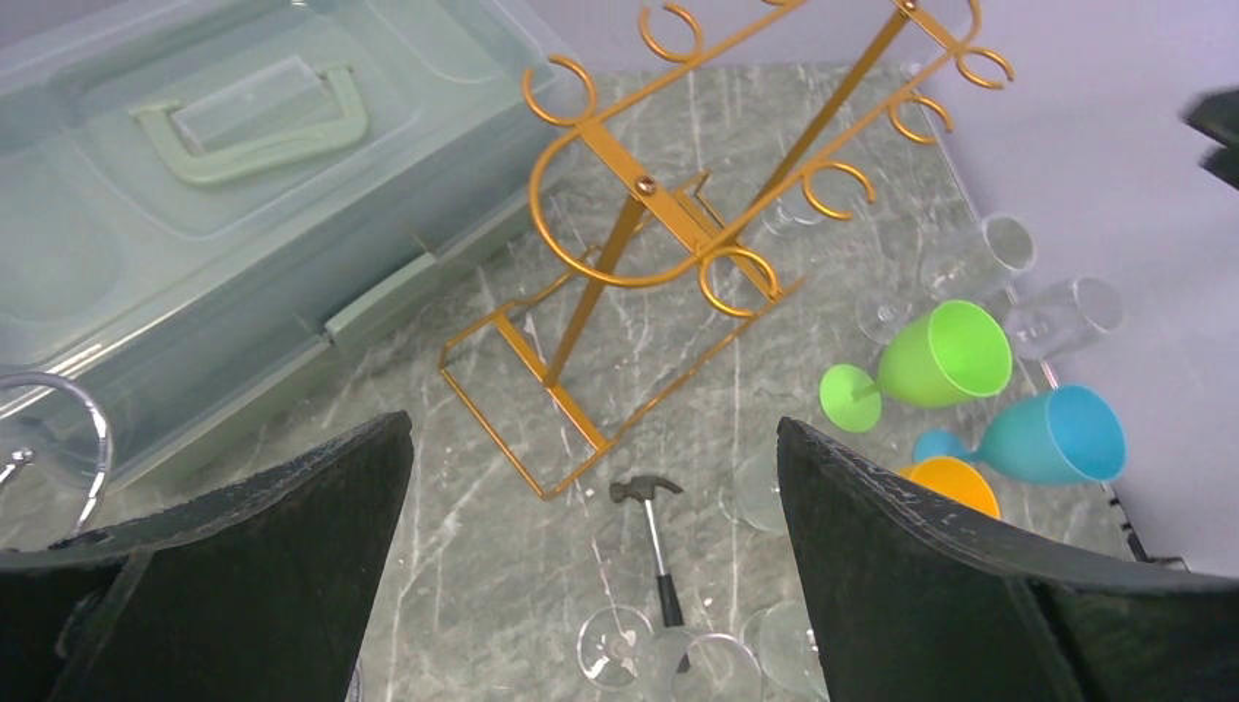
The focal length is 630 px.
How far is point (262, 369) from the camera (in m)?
0.41
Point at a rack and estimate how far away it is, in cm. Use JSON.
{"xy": [668, 205], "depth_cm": 27.4}
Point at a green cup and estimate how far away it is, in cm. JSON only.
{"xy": [948, 340], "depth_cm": 55.8}
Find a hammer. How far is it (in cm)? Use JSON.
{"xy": [639, 489], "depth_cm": 56.3}
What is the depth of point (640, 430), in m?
0.59
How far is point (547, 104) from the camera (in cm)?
46.3
